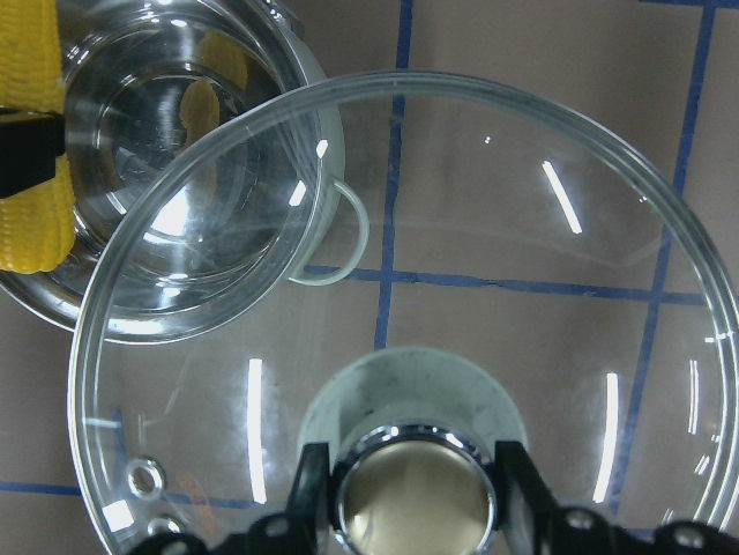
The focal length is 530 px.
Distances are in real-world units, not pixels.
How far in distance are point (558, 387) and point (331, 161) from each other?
0.970 feet

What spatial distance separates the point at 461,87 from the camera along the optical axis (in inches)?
7.23

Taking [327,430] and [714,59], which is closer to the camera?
[327,430]

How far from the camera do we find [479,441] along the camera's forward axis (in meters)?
0.142

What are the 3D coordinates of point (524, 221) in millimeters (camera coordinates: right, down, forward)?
(124, -44, 448)

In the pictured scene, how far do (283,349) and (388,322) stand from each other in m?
0.099

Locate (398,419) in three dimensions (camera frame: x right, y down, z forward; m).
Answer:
(0.006, 0.038, 0.141)

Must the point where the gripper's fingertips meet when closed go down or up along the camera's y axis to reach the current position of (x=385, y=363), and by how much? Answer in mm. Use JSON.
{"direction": "up", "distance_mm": 34}

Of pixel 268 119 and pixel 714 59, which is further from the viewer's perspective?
pixel 714 59

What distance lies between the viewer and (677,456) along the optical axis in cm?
48.7

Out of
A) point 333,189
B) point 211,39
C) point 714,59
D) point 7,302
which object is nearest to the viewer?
point 333,189

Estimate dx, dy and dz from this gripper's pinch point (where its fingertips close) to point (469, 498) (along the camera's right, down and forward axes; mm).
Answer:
(12, -4, -28)

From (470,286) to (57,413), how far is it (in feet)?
1.328

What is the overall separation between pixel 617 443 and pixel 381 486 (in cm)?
42.8

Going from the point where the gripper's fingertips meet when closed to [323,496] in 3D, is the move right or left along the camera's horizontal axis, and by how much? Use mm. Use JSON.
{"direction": "left", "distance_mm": 24}

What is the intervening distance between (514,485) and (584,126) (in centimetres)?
12.1

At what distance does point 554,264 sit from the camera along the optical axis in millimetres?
459

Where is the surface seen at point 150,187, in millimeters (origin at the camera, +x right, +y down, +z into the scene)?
(-81, -31, 190)

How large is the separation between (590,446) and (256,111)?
17.31 inches

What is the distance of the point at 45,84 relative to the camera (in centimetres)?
25.0

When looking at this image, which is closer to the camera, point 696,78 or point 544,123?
point 544,123

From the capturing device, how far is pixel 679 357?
1.544ft

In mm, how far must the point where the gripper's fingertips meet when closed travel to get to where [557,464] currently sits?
378

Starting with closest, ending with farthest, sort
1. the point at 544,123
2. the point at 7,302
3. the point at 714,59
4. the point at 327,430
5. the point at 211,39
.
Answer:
the point at 327,430 → the point at 544,123 → the point at 211,39 → the point at 714,59 → the point at 7,302

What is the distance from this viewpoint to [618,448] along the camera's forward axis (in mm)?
488

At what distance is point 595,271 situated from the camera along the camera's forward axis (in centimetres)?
45.9

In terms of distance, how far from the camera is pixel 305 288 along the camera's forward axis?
0.457 metres
